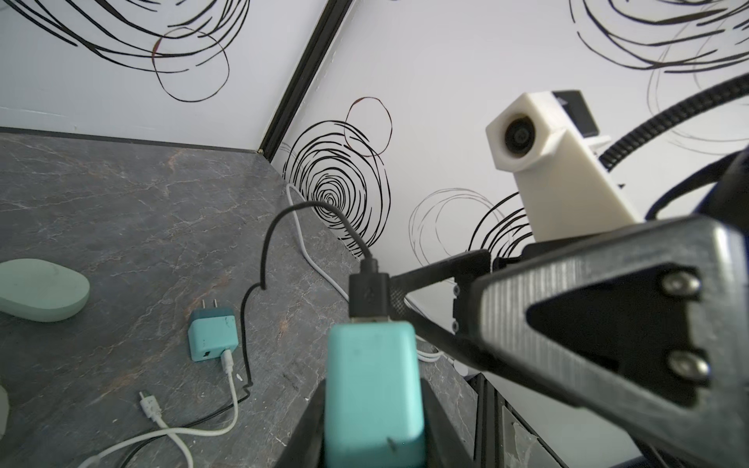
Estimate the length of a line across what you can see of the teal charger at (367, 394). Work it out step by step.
Real size ≈ 2.7 cm
Endpoints: (325, 394), (421, 394)
Size in pixels = 421 - 325 = 96 px
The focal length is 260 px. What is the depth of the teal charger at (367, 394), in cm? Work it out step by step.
Depth = focal length * real size / size in pixels = 260 * 2.7 / 96 = 7.3 cm
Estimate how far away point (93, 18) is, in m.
0.33
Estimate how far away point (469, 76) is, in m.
0.49
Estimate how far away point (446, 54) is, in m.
0.49
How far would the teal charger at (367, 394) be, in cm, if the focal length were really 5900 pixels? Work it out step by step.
Depth = focal length * real size / size in pixels = 5900 * 2.7 / 96 = 165.9 cm
